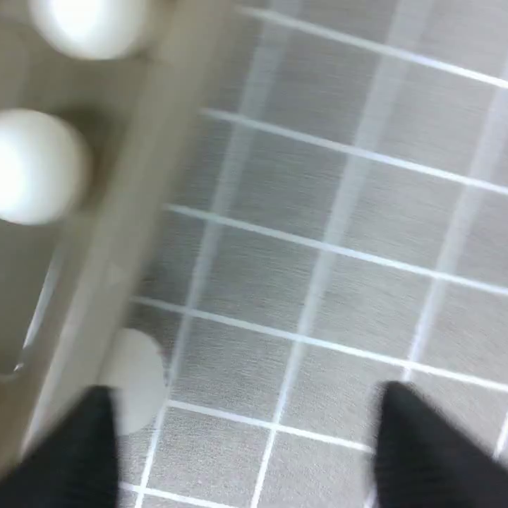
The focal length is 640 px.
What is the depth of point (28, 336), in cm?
25.9
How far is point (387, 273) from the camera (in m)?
0.260
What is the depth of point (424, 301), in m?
0.262
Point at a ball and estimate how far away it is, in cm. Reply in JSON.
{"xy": [25, 154], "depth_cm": 21.8}
